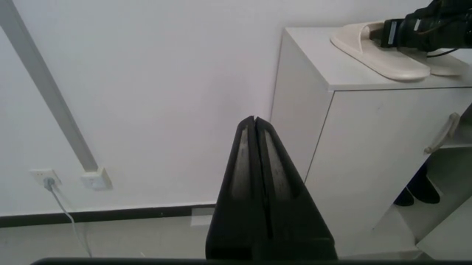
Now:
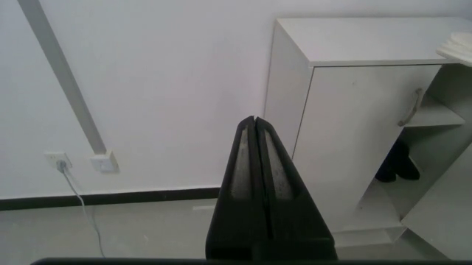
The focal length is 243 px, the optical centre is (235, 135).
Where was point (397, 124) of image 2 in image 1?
[425, 151]
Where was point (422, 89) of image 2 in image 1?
[458, 114]
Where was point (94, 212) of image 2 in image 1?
[85, 229]
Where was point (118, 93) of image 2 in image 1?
[109, 108]
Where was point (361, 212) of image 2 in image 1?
[372, 234]
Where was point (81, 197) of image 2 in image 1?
[70, 215]
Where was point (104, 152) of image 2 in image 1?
[95, 170]
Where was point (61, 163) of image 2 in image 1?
[49, 180]
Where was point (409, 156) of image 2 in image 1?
[427, 177]
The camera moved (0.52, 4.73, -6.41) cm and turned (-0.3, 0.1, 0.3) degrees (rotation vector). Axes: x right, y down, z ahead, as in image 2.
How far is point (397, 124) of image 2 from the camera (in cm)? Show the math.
Match in image 1: (425, 151)
Lens distortion: small
Corrected for the turn = (425, 151) rotated by (0.3, -0.1, -0.3) degrees = (424, 149)
Parallax in x = 424 - 397 = 27 px
Pixels from centre = 424 - 235 = 189 px
Depth = (focal length × move right - pixels from centre × move ahead) / parallax = (243 × 0.52 - 189 × (-6.41)) / 27 = (126.36 - (-1211.49)) / 27 = 1337.85 / 27 = 49.5 cm
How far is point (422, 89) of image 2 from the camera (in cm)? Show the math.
Match in image 1: (458, 114)
Lens distortion: small
Corrected for the turn = (458, 114) rotated by (0.3, -0.1, -0.3) degrees = (457, 112)
Parallax in x = 457 - 422 = 35 px
Pixels from centre = 457 - 235 = 222 px
Depth = (focal length × move right - pixels from centre × move ahead) / parallax = (243 × 0.52 - 222 × (-6.41)) / 35 = (126.36 - (-1423.02)) / 35 = 1549.38 / 35 = 44.3 cm
